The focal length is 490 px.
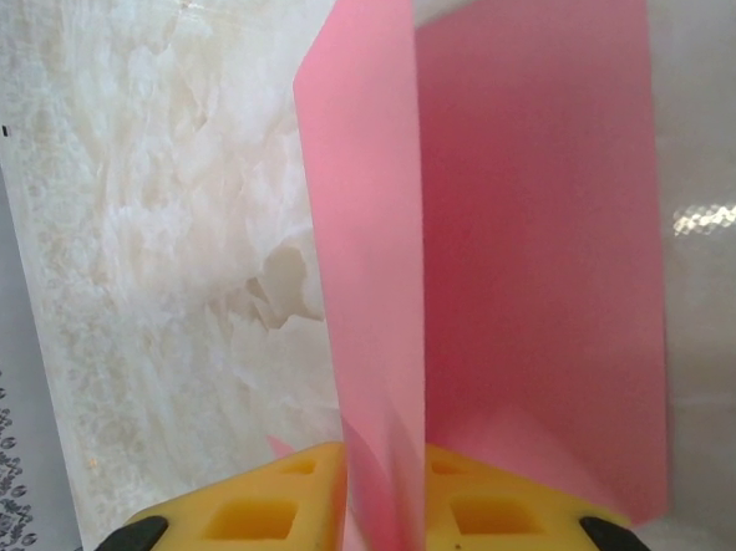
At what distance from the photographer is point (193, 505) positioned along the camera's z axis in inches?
2.61

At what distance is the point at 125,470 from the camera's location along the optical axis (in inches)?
14.16

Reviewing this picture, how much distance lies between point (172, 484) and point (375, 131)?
10.17 inches

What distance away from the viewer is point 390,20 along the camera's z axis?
0.377ft

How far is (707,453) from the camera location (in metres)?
0.084

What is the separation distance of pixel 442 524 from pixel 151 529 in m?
0.037

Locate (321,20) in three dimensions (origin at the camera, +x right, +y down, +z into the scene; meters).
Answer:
(-0.013, -0.071, 0.136)

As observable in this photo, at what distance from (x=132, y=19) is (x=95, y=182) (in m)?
0.115

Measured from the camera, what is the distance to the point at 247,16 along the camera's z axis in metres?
0.161

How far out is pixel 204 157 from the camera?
0.196 metres

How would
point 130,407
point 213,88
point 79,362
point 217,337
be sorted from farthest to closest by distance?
point 79,362 > point 130,407 > point 217,337 > point 213,88

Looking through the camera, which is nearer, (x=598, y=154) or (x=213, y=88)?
(x=598, y=154)

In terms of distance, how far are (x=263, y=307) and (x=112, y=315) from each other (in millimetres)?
190

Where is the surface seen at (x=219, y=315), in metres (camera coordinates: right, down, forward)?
(-0.063, 0.017, 0.208)

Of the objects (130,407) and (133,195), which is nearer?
(133,195)

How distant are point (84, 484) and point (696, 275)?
0.564 m

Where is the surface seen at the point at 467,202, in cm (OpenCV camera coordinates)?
(2.2, -1.6, 10.9)

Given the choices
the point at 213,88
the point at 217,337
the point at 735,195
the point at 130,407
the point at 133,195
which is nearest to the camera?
the point at 735,195

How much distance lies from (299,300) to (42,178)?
1.150 feet

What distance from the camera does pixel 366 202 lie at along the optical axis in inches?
5.06

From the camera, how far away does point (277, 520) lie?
7.1cm

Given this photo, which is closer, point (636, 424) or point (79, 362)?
point (636, 424)

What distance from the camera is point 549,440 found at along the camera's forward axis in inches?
4.08
